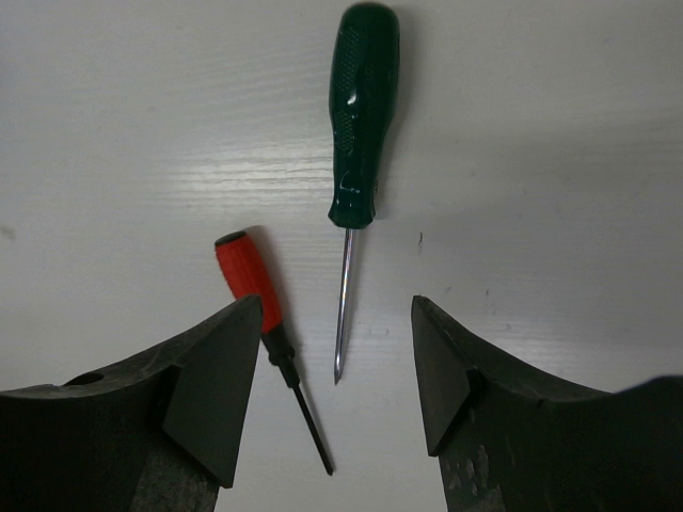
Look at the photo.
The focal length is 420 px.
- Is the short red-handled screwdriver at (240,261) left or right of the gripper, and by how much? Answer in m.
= left: 0.053
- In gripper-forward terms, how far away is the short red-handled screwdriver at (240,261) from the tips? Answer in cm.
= 5.9
